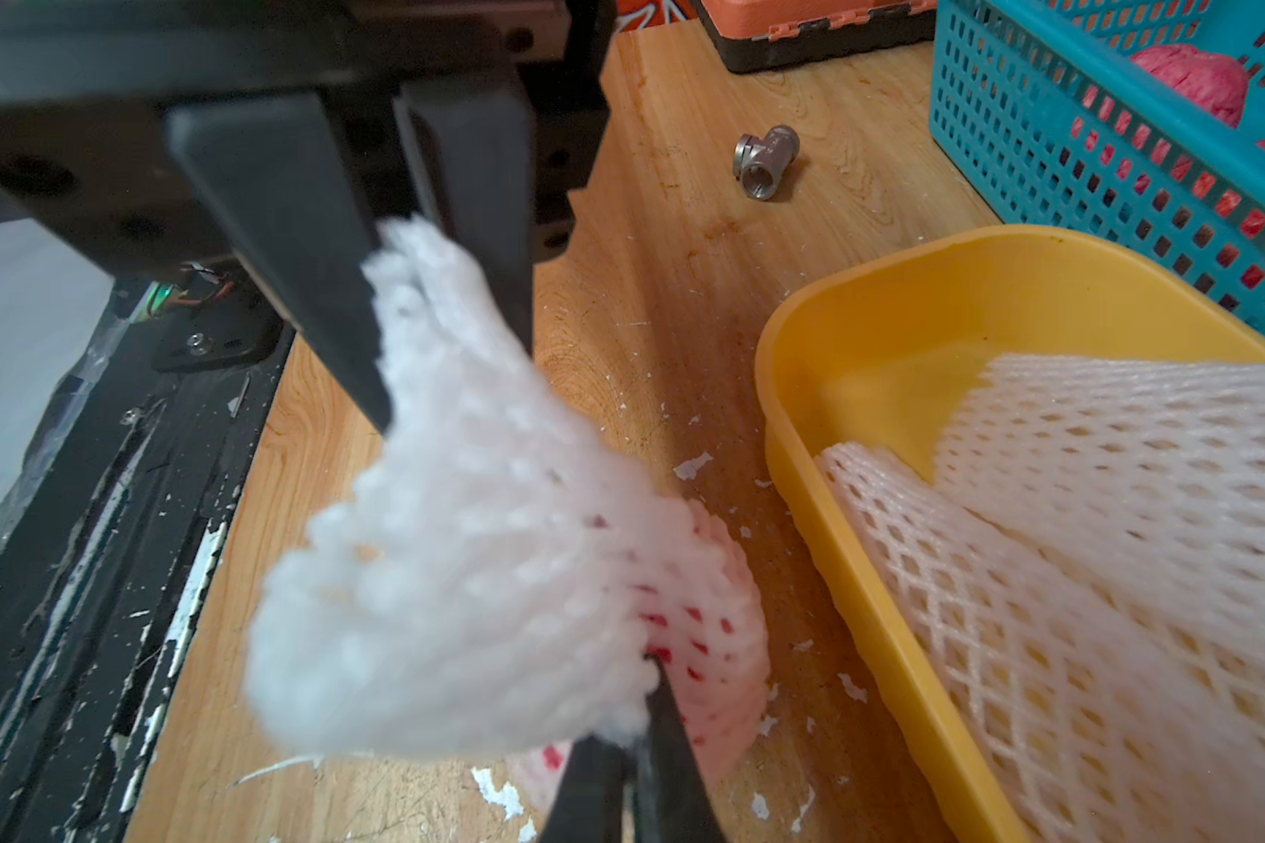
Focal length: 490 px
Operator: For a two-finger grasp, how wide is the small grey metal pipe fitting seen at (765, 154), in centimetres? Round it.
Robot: 4 centimetres
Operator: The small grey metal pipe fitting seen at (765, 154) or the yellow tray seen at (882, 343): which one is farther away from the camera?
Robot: The small grey metal pipe fitting
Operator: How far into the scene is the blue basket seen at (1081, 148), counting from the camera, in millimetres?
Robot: 225 millimetres
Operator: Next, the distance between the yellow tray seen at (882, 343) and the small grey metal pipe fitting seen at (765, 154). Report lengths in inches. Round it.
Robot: 6 inches
